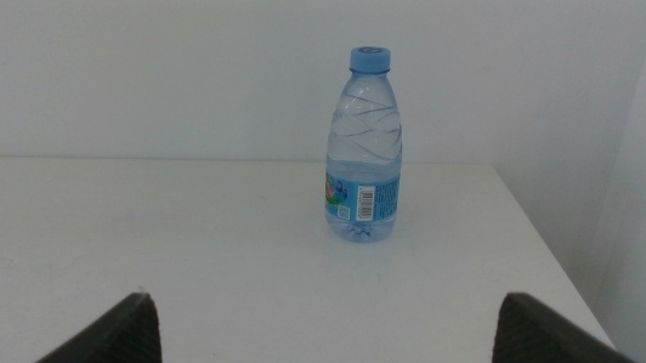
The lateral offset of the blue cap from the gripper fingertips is 0.048 m right.
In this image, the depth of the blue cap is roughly 0.424 m.
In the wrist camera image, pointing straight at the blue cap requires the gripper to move up.
